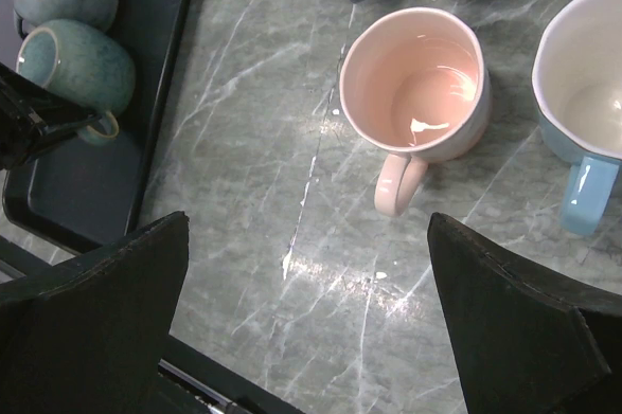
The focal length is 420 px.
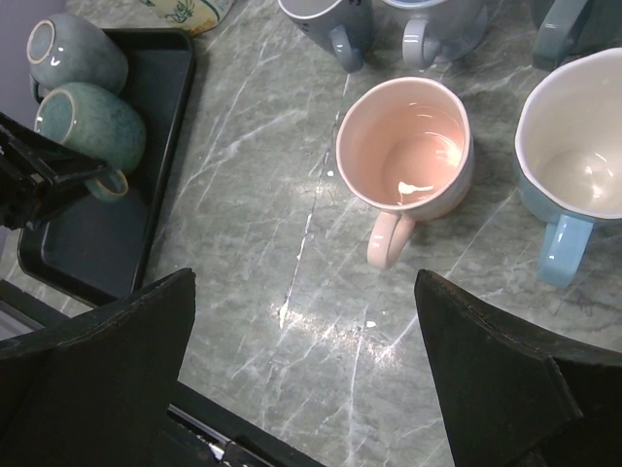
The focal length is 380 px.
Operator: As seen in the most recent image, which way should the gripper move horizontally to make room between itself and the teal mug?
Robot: Right.
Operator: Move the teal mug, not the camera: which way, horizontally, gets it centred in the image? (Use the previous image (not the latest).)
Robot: Right.
